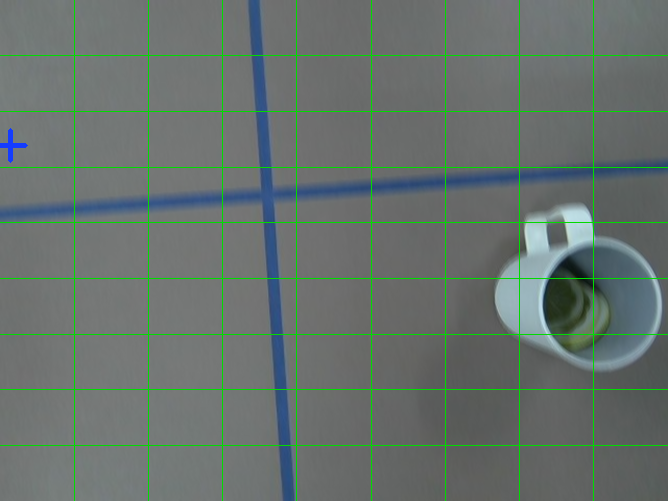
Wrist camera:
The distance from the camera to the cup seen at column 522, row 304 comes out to 0.35 m.
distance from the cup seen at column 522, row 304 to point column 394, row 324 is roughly 0.11 m
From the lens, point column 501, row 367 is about 0.41 m away.
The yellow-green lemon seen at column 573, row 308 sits 0.37 m from the camera.
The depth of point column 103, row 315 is 0.41 m.
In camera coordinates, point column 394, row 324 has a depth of 0.41 m.
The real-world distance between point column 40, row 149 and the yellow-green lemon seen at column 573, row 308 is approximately 0.45 m.
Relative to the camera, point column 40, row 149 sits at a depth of 0.41 m.
